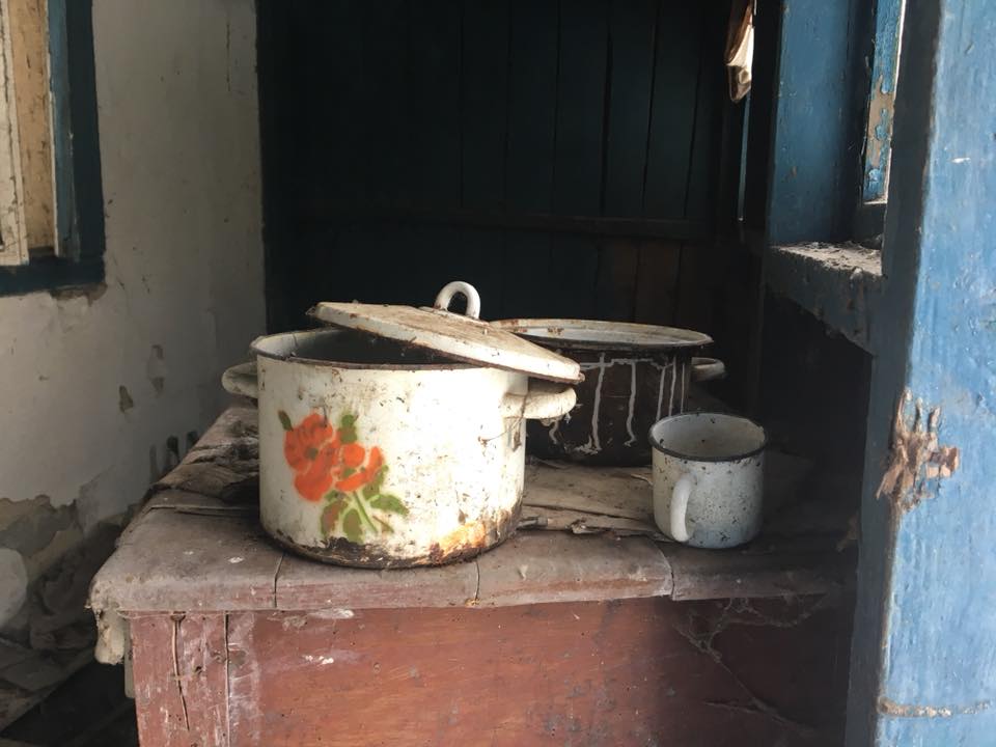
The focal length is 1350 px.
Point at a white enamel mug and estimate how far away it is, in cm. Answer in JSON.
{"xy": [708, 478], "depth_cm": 108.7}
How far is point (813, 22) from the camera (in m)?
1.32
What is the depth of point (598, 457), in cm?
129.4
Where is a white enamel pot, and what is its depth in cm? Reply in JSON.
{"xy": [388, 447], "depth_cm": 102.6}
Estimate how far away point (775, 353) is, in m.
1.43
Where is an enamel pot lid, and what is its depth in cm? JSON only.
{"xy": [451, 334], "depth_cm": 101.5}
